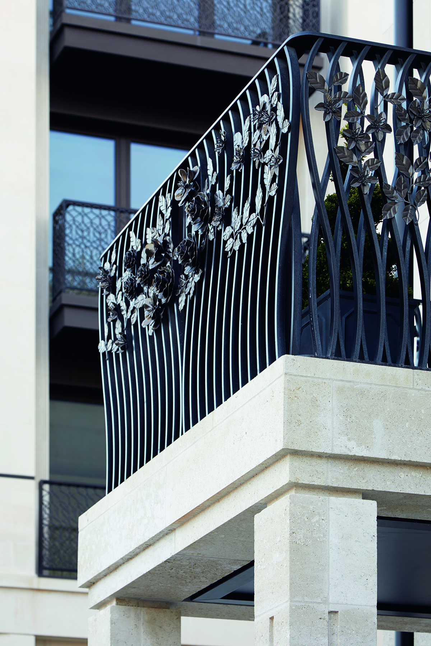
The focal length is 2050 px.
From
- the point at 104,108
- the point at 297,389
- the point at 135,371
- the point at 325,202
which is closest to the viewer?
the point at 297,389

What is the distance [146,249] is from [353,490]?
434 centimetres

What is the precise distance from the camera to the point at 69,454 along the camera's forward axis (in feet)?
94.5

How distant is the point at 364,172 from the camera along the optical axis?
1022 cm

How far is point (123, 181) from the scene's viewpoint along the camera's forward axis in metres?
30.6

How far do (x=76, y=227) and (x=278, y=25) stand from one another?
637cm

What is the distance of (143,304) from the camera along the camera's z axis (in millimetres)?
13589

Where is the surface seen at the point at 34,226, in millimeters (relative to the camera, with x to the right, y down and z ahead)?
(-2433, -1299, 27557)

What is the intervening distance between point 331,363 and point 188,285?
10.1 ft

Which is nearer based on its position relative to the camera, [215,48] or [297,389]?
[297,389]

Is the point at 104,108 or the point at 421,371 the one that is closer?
the point at 421,371

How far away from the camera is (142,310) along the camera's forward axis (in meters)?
14.1

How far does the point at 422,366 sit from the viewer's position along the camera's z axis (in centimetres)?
1002

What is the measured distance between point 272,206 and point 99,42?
20.2m

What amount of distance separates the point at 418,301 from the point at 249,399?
7.33 ft

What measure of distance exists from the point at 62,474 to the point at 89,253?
3193 millimetres

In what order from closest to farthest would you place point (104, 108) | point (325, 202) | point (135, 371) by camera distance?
point (325, 202), point (135, 371), point (104, 108)

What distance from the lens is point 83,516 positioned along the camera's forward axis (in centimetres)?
1485

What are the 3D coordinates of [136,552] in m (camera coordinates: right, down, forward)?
(-0.49, 1.44, 12.88)

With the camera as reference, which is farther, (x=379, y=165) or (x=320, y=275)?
(x=320, y=275)

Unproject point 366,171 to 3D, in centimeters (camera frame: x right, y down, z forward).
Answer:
(75, -75, 1022)

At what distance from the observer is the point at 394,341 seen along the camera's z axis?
11339mm

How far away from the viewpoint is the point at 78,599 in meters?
25.9
